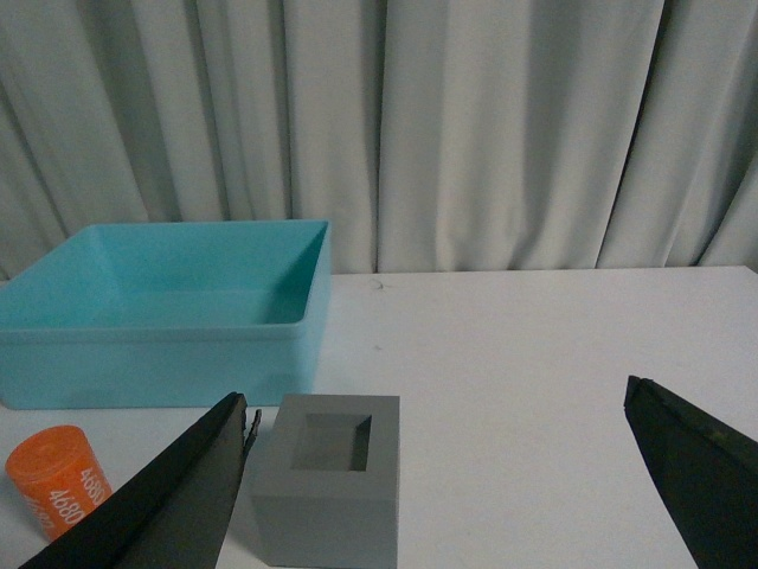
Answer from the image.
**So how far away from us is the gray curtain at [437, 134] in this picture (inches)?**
Approx. 22.3in.

